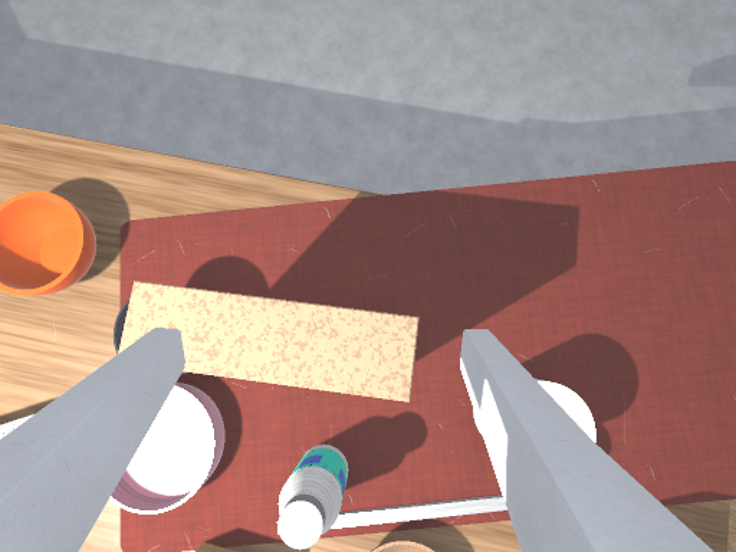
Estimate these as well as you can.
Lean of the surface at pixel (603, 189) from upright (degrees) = 90 deg
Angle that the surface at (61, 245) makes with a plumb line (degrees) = 90 deg
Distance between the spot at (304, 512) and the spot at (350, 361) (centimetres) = 13.5 centimeters
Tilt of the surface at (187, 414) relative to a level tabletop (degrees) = 0 deg
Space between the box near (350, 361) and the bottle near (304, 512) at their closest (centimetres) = 7.3 centimeters
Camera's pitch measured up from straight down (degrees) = 9 deg
